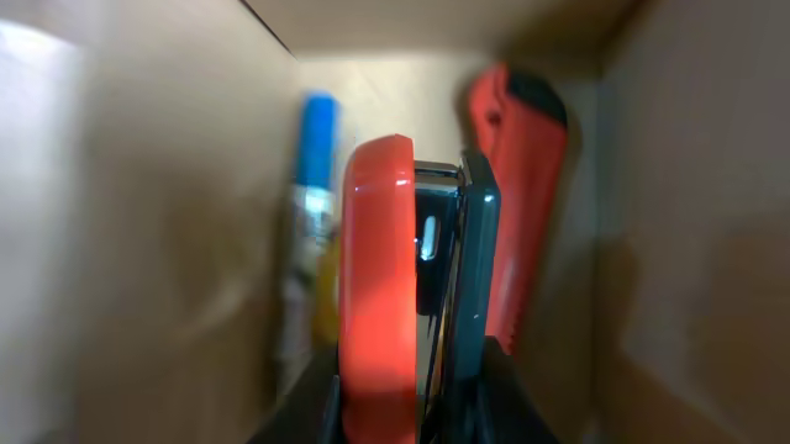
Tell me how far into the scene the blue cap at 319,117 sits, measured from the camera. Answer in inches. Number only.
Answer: 6.5
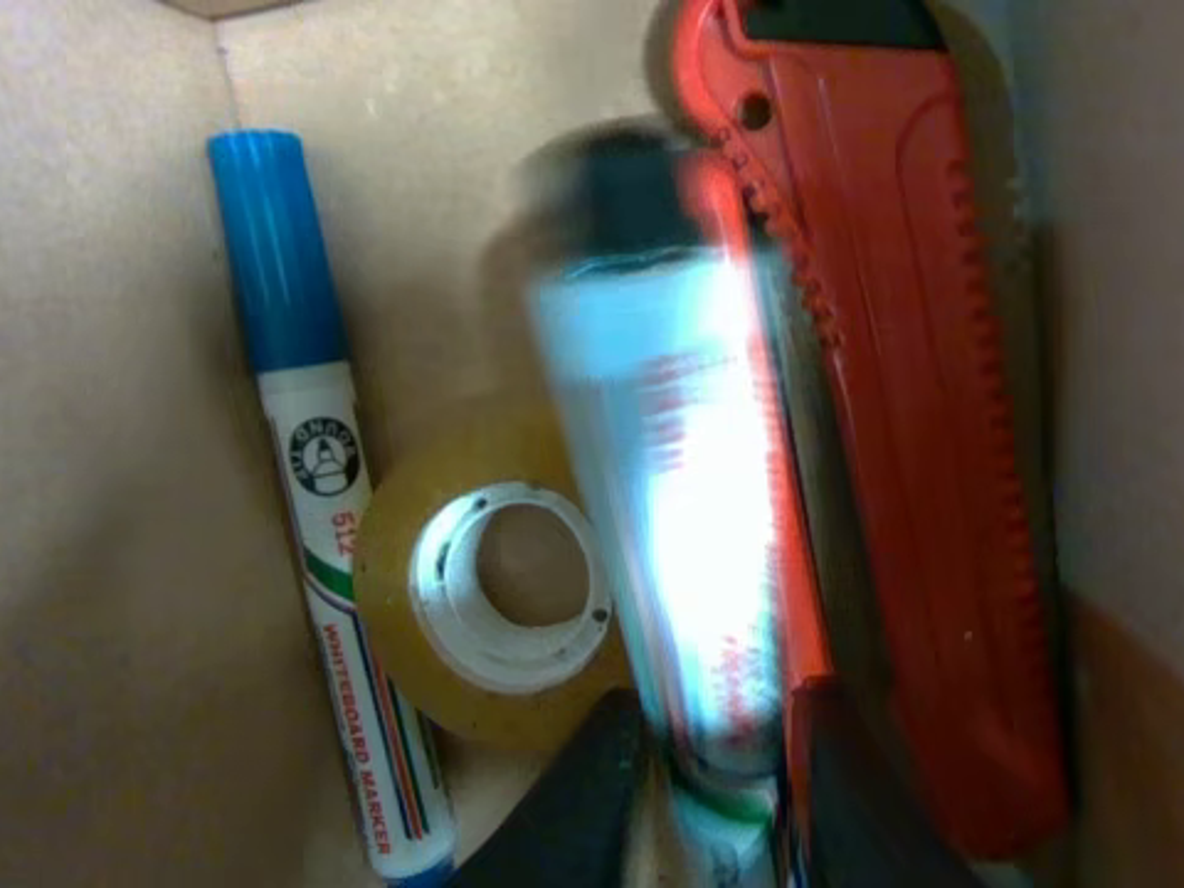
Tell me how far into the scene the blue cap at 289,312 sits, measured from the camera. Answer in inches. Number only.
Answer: 5.2
